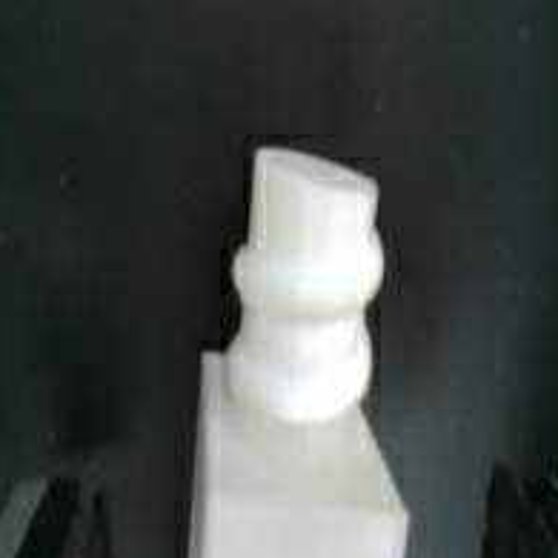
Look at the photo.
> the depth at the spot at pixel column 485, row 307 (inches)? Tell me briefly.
Maybe 4.0 inches.
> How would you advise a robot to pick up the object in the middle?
Grip the flat-sided block part gently
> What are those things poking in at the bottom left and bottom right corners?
Probably the gripper's fingers
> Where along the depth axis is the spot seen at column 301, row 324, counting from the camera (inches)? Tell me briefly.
It's about 2.6 inches away.
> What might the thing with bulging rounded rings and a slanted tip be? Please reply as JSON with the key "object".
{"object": "white turned post, like a furniture leg"}
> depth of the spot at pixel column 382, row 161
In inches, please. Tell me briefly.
3.6 inches, roughly.
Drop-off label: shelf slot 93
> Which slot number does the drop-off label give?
The label gives slot 93.
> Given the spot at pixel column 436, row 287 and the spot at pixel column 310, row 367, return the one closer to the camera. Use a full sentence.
It looks like the spot at pixel column 310, row 367 is nearer.
